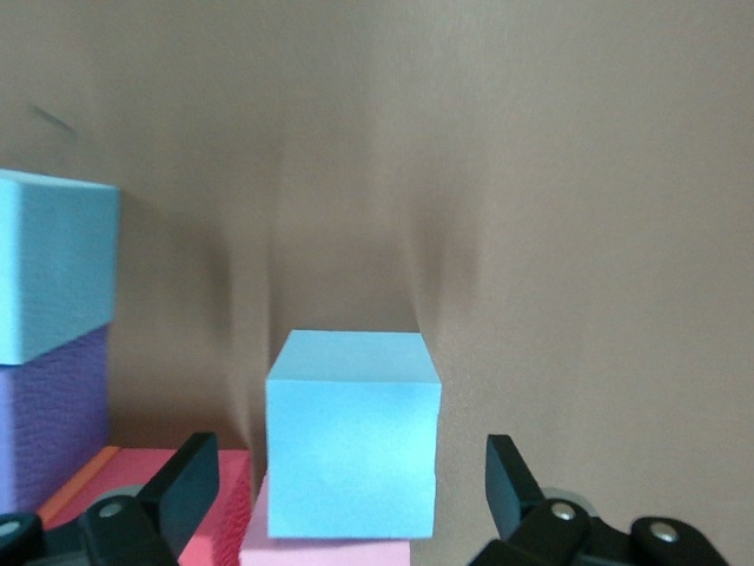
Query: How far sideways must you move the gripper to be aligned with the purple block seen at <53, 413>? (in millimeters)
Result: 114 mm left
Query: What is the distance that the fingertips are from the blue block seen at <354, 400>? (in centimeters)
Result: 2.9 cm
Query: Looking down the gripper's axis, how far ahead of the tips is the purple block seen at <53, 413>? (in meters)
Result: 0.008 m
